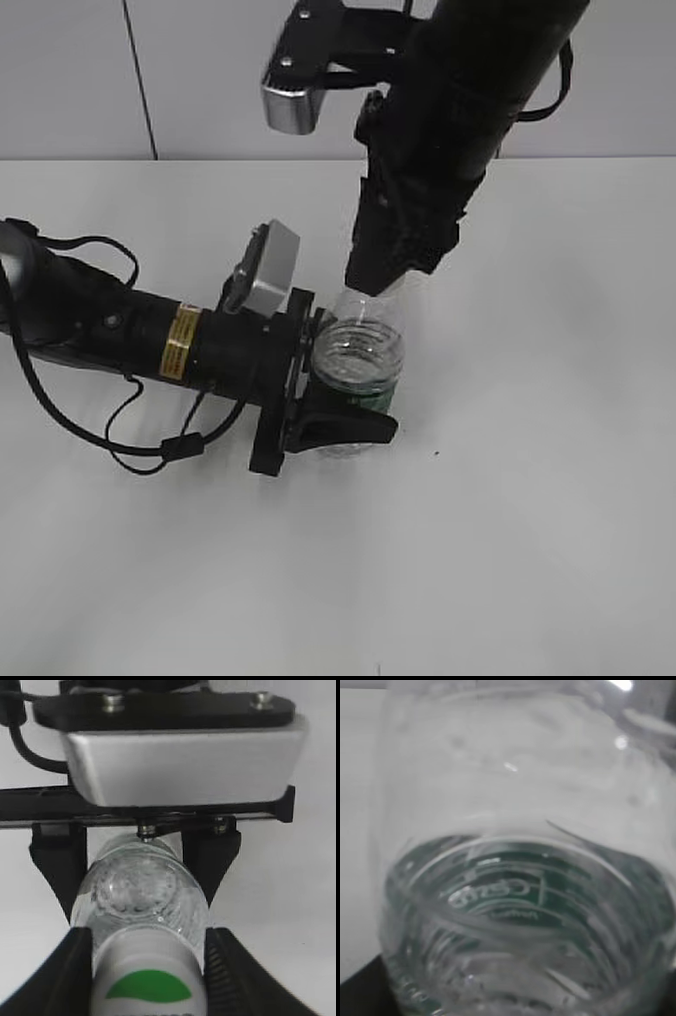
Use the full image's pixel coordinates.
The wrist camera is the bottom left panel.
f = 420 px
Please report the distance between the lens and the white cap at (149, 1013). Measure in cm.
Approximately 10.2 centimetres.
